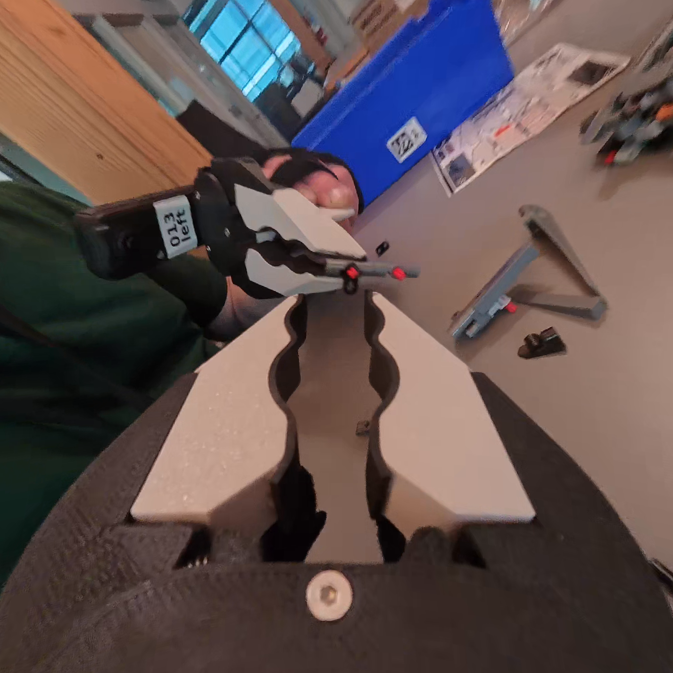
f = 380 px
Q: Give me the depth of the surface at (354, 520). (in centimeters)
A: approx. 21.9 cm
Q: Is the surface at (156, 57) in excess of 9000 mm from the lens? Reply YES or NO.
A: NO
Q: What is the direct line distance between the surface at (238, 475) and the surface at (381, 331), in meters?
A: approx. 0.056 m
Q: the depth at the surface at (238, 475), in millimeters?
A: approx. 69 mm
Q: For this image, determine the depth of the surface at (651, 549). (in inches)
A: approx. 5.1 in
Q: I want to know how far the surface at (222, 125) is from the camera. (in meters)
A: approx. 1.366 m
